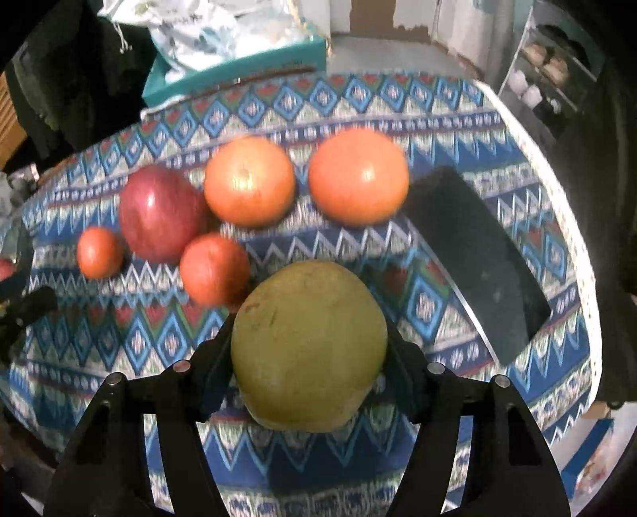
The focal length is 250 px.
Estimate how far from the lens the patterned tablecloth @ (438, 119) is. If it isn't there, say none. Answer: 19.6 centimetres.
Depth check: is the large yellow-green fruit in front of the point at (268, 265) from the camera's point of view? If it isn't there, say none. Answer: Yes.
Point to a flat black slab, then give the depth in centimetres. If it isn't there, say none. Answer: (478, 263), 14.6 centimetres
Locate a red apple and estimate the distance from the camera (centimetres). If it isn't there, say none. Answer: (159, 215), 12.3 centimetres
